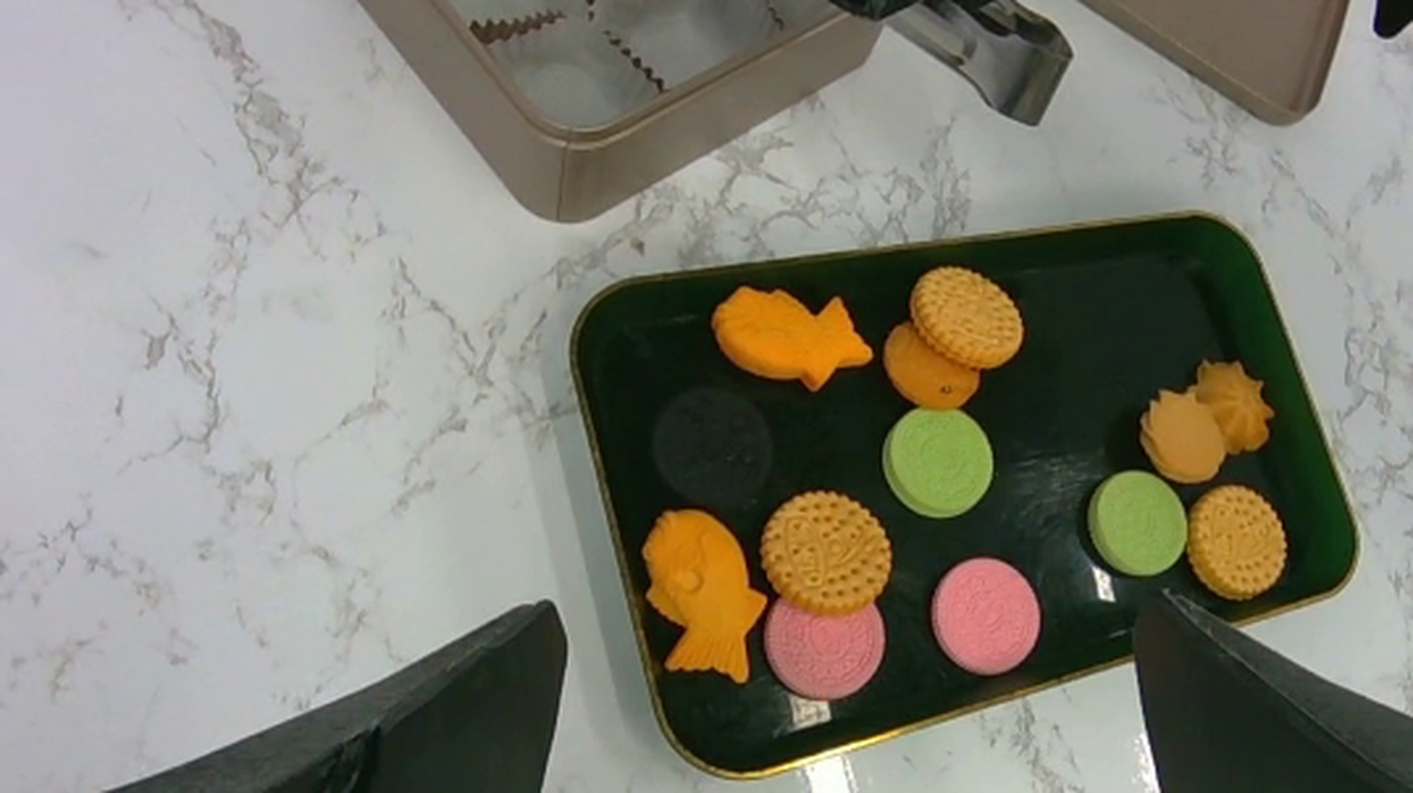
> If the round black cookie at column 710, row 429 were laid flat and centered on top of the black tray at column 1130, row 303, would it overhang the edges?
No.
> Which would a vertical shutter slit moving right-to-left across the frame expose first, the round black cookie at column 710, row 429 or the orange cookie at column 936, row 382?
The orange cookie.
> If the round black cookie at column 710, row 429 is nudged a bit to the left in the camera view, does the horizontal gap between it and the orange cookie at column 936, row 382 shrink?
No.
